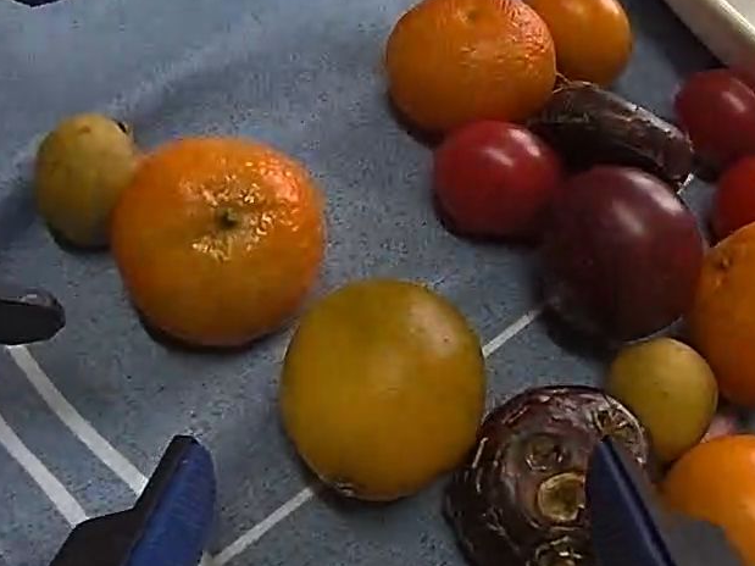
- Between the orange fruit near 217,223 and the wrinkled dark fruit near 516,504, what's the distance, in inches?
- 2.9 inches.
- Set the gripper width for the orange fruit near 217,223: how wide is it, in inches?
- 1.7 inches.
